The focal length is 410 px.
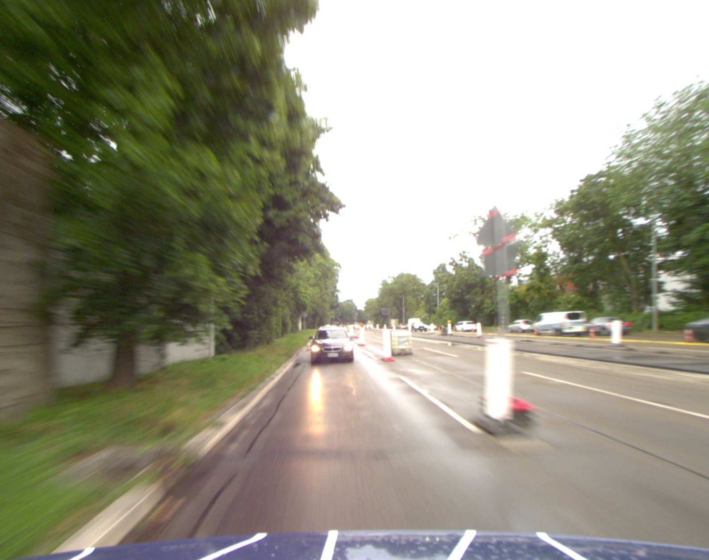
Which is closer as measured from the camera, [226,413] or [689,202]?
[226,413]

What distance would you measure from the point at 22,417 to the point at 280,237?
518 inches

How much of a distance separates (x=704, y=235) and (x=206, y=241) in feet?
98.0

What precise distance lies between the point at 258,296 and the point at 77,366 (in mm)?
8858

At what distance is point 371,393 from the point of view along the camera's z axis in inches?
379

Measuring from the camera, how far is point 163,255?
6782mm

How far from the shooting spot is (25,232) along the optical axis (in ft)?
18.5

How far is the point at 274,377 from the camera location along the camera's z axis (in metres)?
11.8

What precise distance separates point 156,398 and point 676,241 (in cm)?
3460

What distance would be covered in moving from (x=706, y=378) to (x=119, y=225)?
551 inches

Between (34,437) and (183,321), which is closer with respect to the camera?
(34,437)

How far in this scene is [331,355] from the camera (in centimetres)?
1582

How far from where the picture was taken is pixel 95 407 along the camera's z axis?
21.4 ft

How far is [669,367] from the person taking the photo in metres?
12.7

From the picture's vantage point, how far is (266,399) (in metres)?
9.07

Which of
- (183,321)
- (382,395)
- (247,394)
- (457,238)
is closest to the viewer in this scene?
(183,321)

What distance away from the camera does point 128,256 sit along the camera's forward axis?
6191mm

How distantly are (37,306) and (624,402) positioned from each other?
33.8 feet

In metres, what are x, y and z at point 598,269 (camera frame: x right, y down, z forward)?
(23.06, -0.74, 40.53)

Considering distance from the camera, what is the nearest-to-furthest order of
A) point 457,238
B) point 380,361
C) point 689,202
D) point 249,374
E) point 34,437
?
1. point 34,437
2. point 249,374
3. point 380,361
4. point 689,202
5. point 457,238

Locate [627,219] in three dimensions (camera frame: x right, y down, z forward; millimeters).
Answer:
(24142, -5122, 38593)

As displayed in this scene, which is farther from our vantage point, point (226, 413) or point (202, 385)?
point (202, 385)

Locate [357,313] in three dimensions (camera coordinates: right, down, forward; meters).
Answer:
(0.09, 3.87, 44.46)
